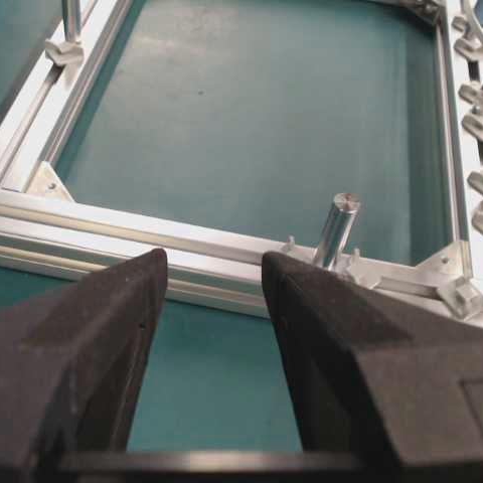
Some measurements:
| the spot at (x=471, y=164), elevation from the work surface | 0.022 meters. |
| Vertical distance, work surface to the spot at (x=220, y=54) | 0.000 meters. |
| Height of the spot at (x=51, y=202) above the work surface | 0.028 meters. |
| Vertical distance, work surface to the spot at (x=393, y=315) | 0.230 meters. |
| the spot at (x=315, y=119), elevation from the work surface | 0.000 meters. |
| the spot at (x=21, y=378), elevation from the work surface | 0.236 meters. |
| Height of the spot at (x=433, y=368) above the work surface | 0.239 meters. |
